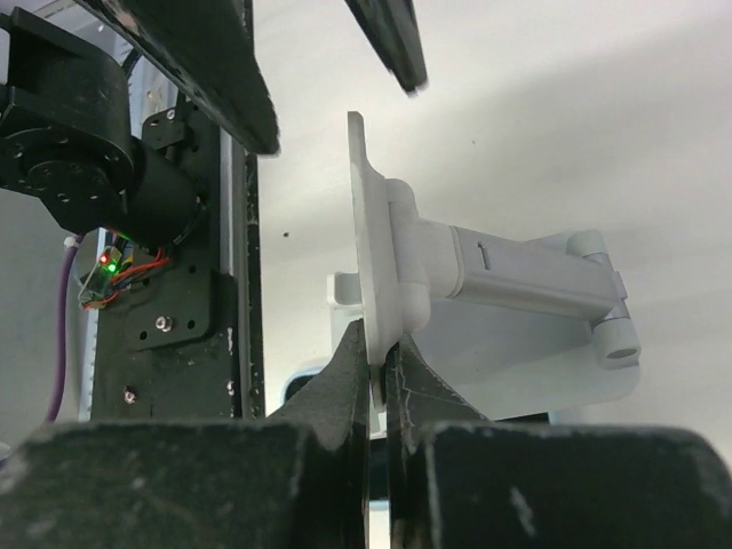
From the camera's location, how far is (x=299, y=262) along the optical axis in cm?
32.8

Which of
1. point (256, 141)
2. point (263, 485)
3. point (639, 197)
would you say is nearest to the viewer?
point (263, 485)

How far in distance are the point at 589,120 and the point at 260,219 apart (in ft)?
0.73

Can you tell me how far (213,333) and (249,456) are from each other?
312 millimetres

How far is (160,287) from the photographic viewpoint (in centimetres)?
35.0

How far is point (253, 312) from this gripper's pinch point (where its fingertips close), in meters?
0.20

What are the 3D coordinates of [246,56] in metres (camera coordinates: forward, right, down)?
(0.126, -0.030, -0.055)

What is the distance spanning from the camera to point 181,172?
0.35 m

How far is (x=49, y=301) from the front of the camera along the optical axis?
0.40 m

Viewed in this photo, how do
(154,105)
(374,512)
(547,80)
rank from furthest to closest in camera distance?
(154,105) → (547,80) → (374,512)

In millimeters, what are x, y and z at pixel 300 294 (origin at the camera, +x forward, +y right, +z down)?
(320, -42, 13)

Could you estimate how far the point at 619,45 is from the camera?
291mm

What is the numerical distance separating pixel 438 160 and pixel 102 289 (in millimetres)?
256

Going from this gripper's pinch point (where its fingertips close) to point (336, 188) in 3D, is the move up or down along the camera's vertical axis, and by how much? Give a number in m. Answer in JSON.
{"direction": "up", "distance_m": 0.075}

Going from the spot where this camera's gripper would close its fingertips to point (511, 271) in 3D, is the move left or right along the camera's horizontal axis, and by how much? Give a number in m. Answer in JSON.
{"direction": "right", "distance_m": 0.037}

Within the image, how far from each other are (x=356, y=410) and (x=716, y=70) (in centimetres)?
30.1

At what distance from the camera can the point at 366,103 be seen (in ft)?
1.14

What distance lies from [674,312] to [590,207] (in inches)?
2.75

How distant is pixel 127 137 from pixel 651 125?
0.949ft

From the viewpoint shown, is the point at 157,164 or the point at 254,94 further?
the point at 157,164

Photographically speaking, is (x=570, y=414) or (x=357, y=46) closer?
(x=570, y=414)

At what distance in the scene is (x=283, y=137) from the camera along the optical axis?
36.6 cm

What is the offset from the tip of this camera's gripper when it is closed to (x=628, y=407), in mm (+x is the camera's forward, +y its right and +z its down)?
(84, 123, 47)

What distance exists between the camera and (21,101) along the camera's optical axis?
0.742 ft

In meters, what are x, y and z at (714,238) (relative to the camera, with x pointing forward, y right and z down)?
(0.241, 0.176, -0.018)

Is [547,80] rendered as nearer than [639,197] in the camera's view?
No

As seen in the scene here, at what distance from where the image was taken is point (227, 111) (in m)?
0.12
